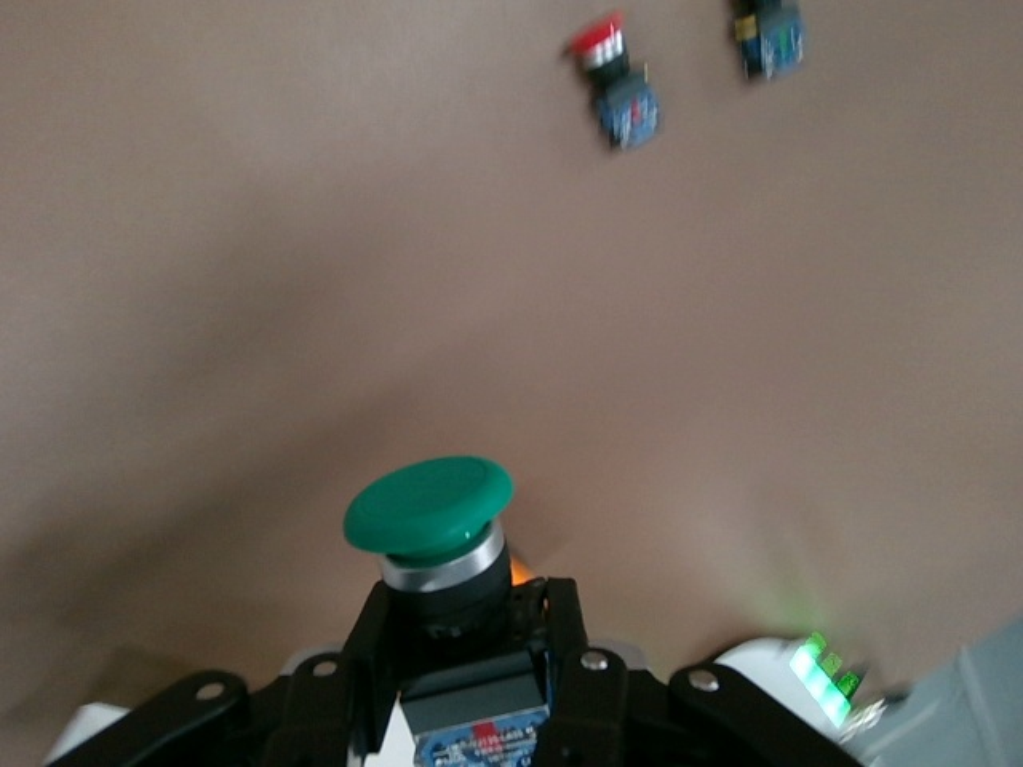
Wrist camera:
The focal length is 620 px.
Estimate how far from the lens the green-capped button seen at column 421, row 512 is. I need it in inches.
5.2
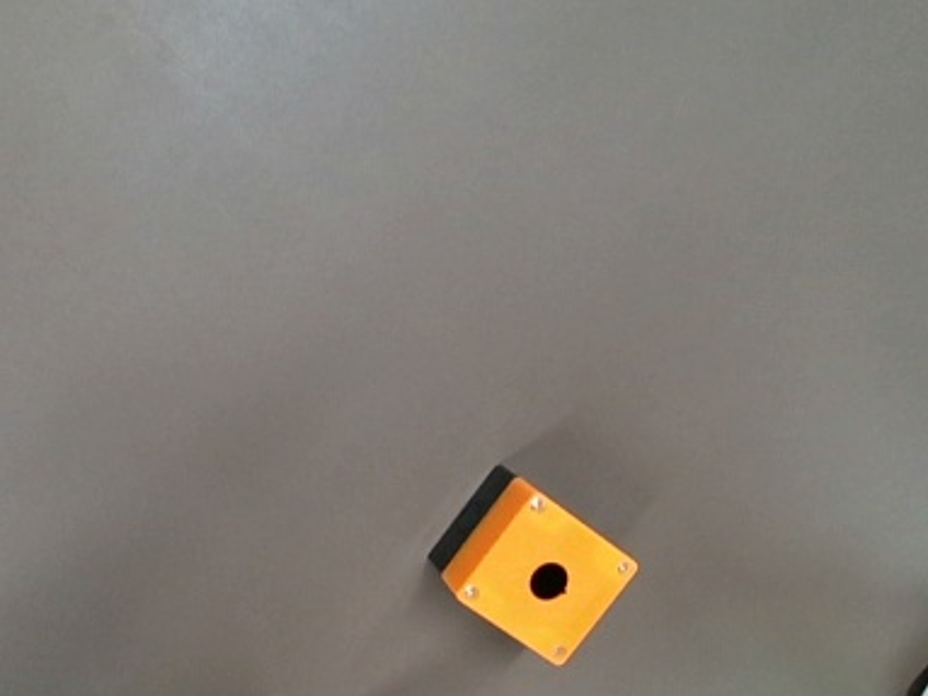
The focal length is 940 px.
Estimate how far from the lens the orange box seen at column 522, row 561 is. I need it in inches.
19.6
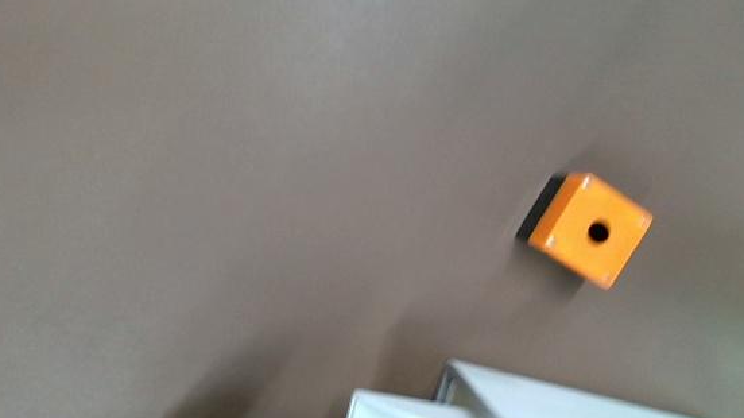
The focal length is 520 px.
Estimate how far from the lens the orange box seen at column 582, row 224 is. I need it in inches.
17.7
